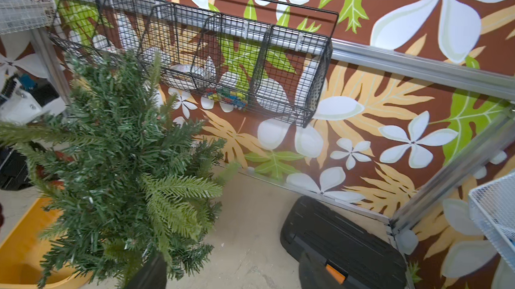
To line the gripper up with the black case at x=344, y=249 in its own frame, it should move 9.5 in right and 11.4 in down.
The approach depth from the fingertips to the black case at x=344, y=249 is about 9.4 in.
